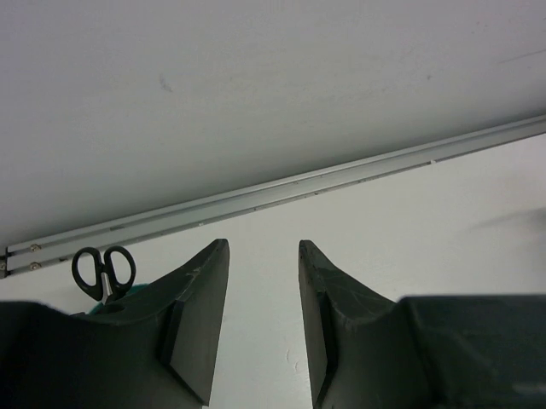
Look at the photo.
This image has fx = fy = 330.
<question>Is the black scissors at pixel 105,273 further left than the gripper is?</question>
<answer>Yep.</answer>
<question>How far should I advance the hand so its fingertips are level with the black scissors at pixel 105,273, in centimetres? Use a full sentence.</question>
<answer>The remaining forward travel before the fingers are even with the black scissors at pixel 105,273 is 8.6cm.</answer>
